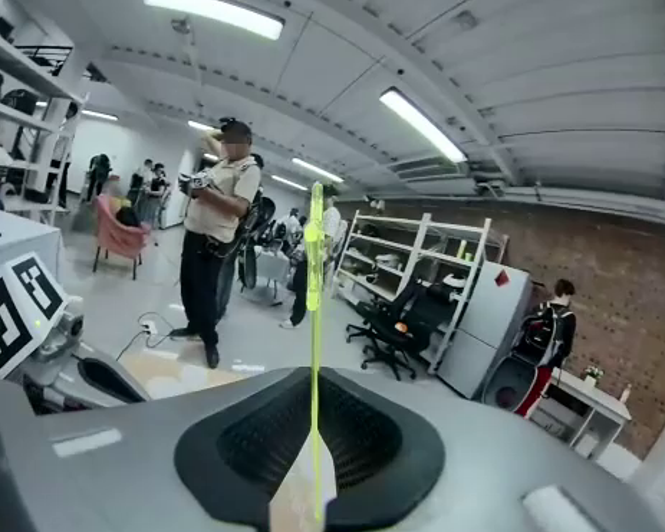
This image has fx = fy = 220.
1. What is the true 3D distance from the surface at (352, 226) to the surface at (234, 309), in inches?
124.5in
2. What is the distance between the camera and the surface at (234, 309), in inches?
95.9in
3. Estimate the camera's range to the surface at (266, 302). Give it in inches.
119.0in
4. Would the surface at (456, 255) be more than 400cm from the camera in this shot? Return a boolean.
false
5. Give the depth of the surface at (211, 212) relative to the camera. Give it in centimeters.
125.1cm
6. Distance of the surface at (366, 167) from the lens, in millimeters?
4257mm
